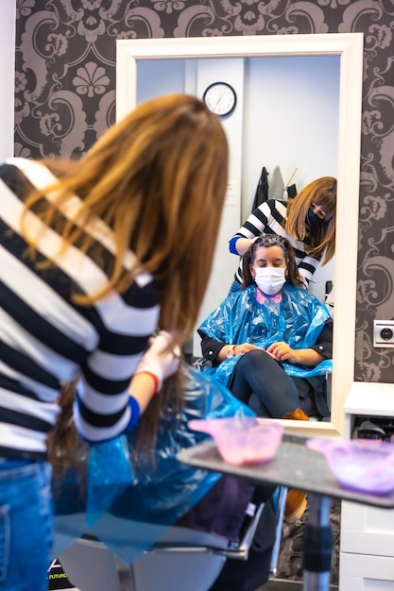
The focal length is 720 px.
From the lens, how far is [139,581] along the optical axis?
146 centimetres

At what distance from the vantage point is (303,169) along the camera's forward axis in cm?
273

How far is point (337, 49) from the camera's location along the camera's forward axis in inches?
106

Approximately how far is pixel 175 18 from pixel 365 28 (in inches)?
28.7

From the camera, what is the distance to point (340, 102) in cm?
269

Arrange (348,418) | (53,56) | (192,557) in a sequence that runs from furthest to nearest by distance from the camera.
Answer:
1. (53,56)
2. (348,418)
3. (192,557)

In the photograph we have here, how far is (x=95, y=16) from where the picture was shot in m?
2.88

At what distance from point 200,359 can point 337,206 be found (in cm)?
79

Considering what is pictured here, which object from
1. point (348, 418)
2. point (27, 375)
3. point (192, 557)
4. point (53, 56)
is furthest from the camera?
point (53, 56)

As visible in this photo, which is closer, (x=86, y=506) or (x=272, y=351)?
(x=86, y=506)

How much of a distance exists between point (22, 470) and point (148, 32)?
2.20 m

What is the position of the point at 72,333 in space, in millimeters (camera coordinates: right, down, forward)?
(-179, 55, 1033)

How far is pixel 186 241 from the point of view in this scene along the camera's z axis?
1065 mm

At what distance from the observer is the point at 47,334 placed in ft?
3.38

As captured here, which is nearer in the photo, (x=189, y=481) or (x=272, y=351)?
(x=189, y=481)

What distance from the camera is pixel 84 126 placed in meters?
2.92

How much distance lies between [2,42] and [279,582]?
237 cm

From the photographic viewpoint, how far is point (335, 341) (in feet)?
8.94

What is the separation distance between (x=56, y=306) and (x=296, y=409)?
185cm

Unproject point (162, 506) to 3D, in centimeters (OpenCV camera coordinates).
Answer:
(-7, 42, 144)

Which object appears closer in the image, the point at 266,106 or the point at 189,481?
the point at 189,481

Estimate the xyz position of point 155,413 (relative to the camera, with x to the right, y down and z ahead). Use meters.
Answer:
(-0.09, 0.25, 1.52)

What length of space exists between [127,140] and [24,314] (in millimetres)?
299
